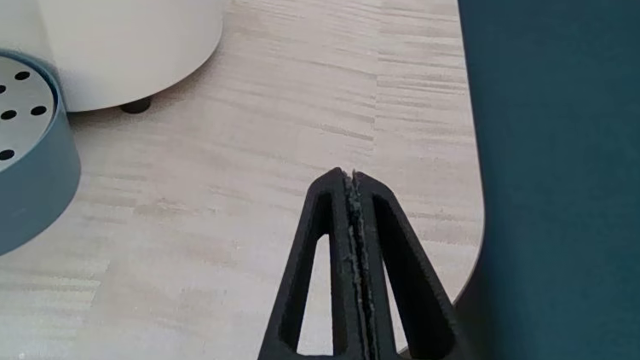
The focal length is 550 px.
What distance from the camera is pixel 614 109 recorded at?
0.94 m

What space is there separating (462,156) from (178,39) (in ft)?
0.65

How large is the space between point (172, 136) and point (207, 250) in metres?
0.10

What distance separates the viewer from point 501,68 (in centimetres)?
99.7

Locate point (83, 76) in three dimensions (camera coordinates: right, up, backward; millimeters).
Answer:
(-139, 60, -316)

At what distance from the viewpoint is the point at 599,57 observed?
104.9 centimetres

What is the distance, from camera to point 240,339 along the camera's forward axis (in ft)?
0.84

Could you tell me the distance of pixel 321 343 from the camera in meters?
0.26

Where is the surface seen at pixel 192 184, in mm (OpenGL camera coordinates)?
(-77, -3, -322)

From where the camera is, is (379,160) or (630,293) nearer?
(379,160)

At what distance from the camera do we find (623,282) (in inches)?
26.77

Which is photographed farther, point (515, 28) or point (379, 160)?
point (515, 28)

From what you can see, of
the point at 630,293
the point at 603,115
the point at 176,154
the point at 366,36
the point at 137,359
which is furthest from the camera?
the point at 603,115

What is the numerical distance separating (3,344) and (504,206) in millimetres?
647

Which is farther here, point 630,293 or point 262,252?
point 630,293

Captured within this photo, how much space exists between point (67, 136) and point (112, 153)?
1.60 inches

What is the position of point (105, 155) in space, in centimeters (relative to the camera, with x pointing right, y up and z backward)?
(-13.3, 1.5, -33.2)

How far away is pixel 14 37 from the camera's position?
0.971 feet

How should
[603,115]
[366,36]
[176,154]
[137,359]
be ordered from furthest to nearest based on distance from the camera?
[603,115] → [366,36] → [176,154] → [137,359]

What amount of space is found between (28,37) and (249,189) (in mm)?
146

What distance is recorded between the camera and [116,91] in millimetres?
333

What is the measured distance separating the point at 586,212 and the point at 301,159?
558 mm

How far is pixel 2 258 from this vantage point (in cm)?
27.2
